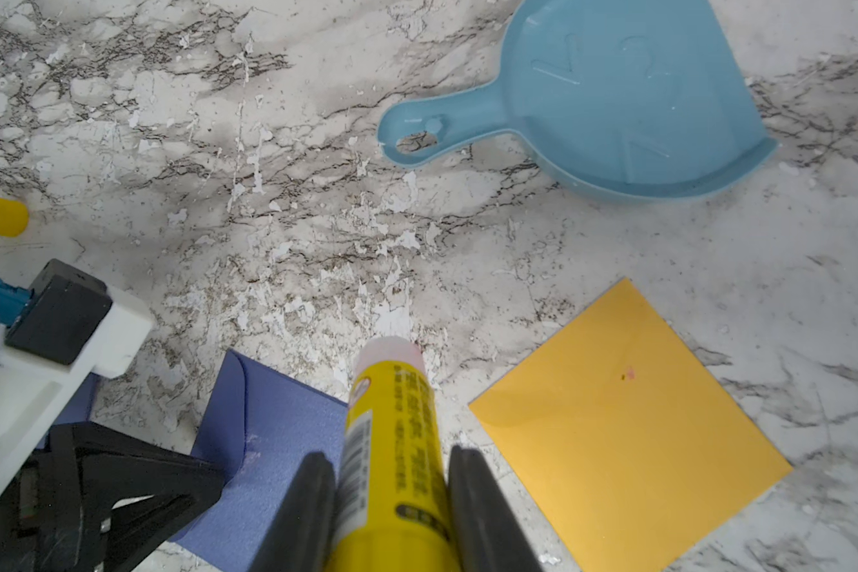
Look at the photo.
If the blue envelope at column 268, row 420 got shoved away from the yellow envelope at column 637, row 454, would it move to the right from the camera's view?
no
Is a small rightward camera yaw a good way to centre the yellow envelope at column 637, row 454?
yes
